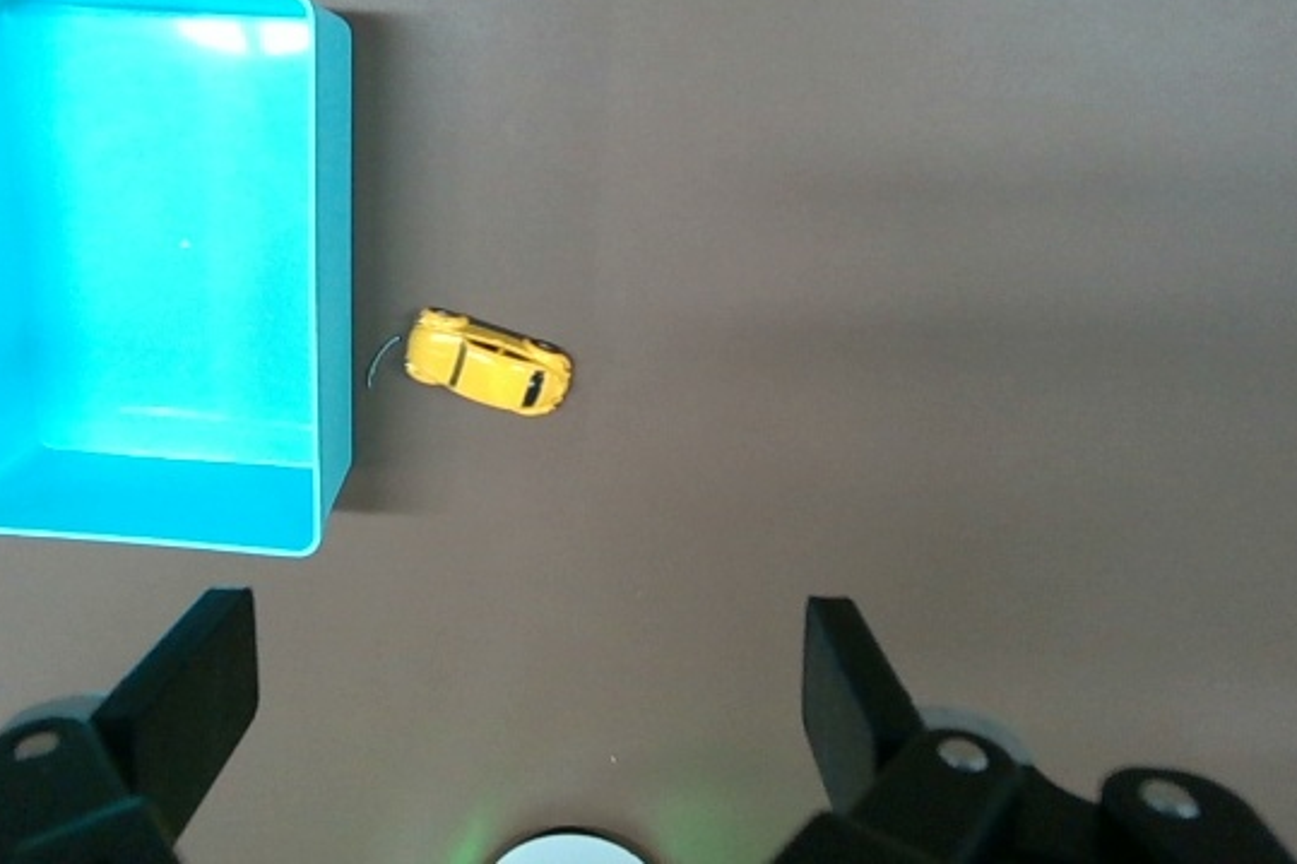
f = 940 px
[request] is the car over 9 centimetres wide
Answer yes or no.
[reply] No.
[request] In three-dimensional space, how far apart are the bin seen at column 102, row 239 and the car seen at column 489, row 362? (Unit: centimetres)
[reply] Just about 27.1 centimetres.
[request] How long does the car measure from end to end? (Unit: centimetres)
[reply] About 10.9 centimetres, I think.
